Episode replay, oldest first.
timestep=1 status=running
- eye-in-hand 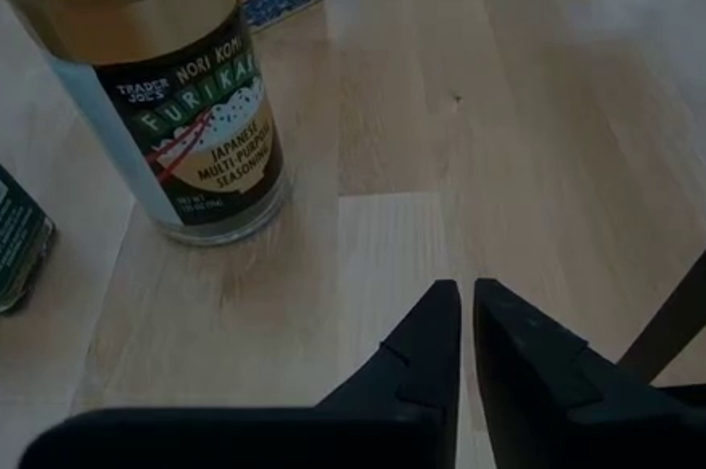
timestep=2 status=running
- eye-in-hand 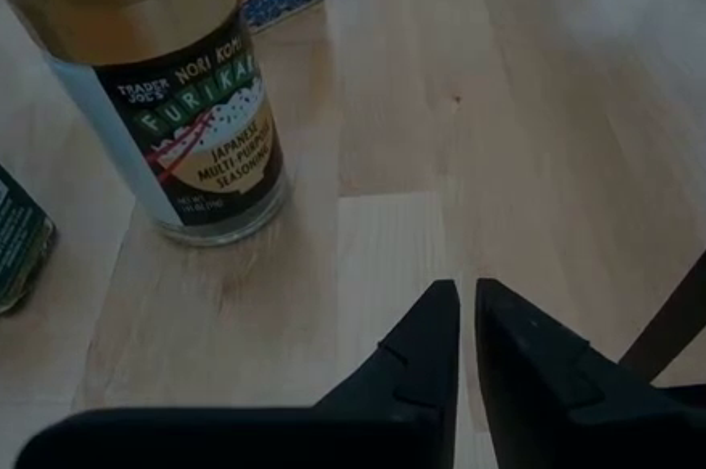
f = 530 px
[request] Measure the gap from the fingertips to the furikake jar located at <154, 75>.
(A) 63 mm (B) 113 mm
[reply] B
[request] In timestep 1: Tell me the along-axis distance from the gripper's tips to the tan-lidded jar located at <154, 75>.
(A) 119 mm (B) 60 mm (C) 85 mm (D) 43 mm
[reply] B
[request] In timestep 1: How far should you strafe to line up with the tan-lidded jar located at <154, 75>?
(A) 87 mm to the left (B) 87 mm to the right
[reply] A
